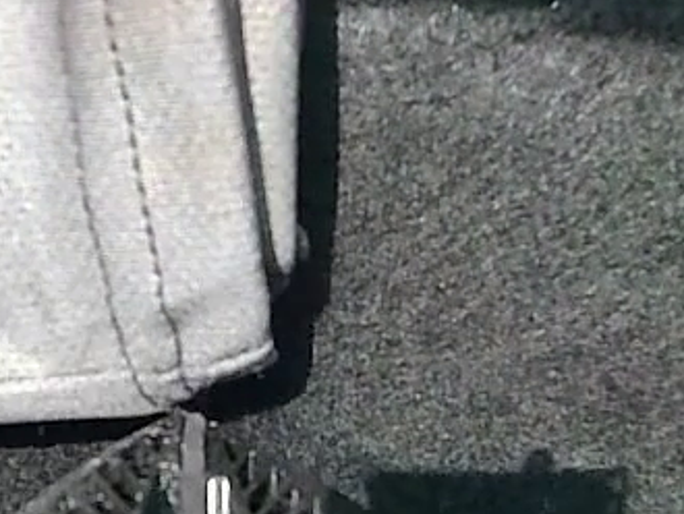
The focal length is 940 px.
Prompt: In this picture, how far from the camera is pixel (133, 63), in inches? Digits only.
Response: 4.7

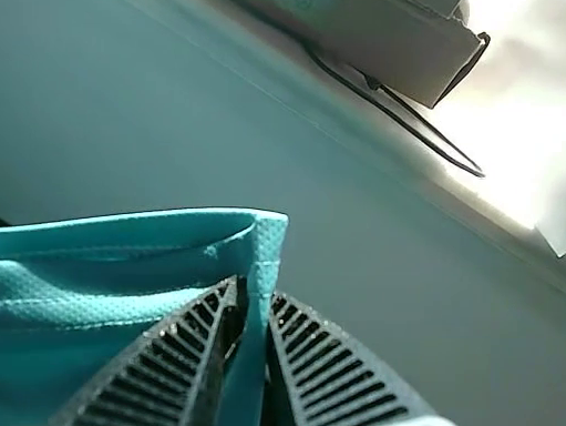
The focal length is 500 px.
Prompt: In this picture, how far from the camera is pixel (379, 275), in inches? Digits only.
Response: 15.9

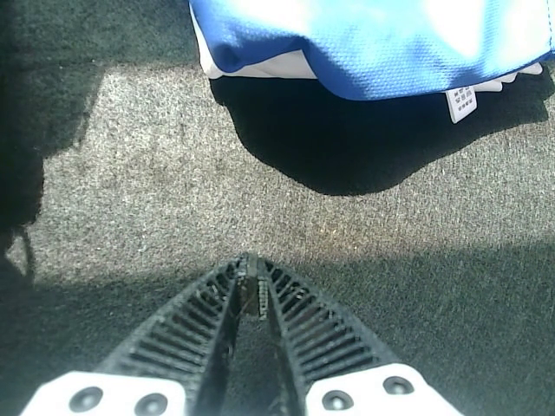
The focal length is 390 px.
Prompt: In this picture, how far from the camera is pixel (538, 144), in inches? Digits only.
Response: 8.1

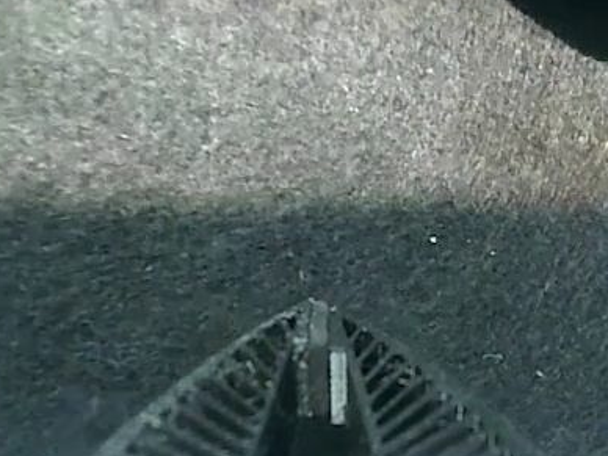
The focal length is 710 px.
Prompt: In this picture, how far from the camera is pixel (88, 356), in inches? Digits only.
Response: 5.3

